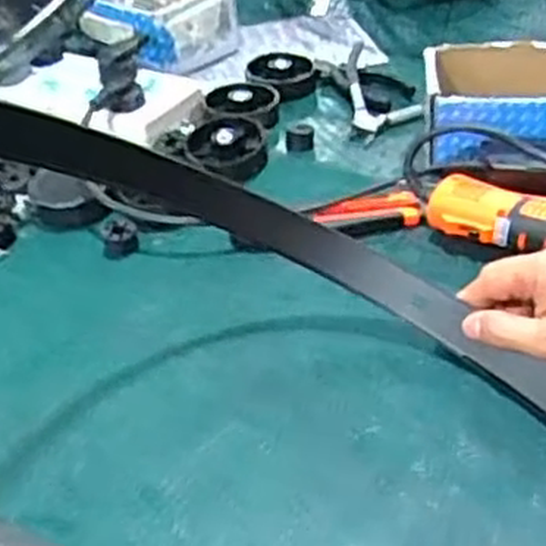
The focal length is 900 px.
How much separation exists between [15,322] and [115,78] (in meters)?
0.231

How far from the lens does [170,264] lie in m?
0.687

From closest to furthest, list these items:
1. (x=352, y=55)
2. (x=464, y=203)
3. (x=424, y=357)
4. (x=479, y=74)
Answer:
(x=424, y=357), (x=464, y=203), (x=479, y=74), (x=352, y=55)

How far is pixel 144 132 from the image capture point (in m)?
0.768

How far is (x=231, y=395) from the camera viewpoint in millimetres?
592

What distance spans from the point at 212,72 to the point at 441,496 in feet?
1.809

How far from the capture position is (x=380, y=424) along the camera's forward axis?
1.822 ft

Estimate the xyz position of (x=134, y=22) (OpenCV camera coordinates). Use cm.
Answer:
(-12.8, -23.7, 87.4)

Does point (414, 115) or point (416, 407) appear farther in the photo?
point (414, 115)

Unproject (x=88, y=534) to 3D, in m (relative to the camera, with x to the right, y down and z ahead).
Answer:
(-0.098, 0.143, 0.526)

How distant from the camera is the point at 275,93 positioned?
0.831 meters

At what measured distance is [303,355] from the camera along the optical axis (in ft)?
2.000

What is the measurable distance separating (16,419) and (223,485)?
145mm

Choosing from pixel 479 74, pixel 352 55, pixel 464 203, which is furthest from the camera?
pixel 352 55

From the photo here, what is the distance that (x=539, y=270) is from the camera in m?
0.535

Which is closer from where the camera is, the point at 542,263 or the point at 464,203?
the point at 542,263

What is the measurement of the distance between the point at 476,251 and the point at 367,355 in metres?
0.118

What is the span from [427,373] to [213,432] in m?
0.138

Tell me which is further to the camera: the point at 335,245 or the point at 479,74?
the point at 479,74

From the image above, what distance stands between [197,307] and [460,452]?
0.220 metres

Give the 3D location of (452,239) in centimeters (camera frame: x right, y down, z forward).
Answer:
(13.2, -2.4, 65.3)

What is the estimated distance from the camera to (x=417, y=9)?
0.993m

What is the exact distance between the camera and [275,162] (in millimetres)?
774
